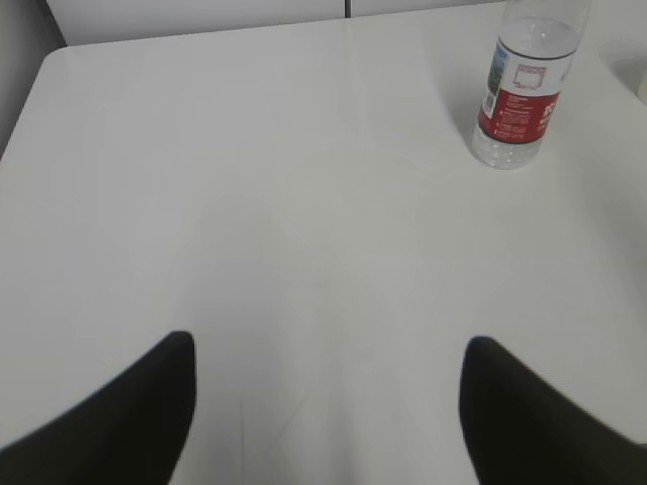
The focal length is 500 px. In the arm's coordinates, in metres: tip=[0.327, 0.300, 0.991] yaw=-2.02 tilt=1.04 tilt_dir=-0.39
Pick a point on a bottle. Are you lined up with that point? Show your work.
Bottle: pixel (542, 30)
Going straight down, the gripper lands: below the picture
Offset right in the picture ≈ 0.152 m
Offset up in the picture ≈ 0.307 m
Picture right, in the arm's axes = (cos(yaw), sin(yaw)) = (cos(-2.02), sin(-2.02)) = (-0.434, -0.901)
Picture up, in the arm's axes = (-sin(yaw), cos(yaw)) = (0.901, -0.434)
Move = offset right × picture right + offset up × picture up = 0.152 × (-0.434, -0.901) + 0.307 × (0.901, -0.434) = (0.211, -0.270) m
New position = tip + move = (0.327, 0.300) + (0.211, -0.270) = (0.538, 0.030) m
Distance to move = √(0.211² + (-0.270)²) = 0.343 m
Lined up (within 0.02 m)? 0.343 ≥ 0.02, so no
